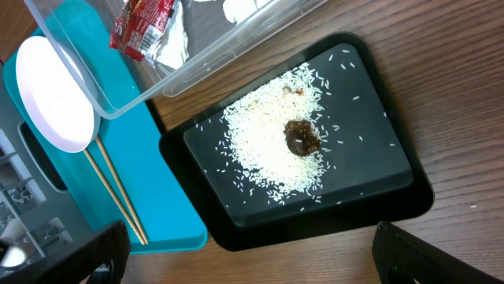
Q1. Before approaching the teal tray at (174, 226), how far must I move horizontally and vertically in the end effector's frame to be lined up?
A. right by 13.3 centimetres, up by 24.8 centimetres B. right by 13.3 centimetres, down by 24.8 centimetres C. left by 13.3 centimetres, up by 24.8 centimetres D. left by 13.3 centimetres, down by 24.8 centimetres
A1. D

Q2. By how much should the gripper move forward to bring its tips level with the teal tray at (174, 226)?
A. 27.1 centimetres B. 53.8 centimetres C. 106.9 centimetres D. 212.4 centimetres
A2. A

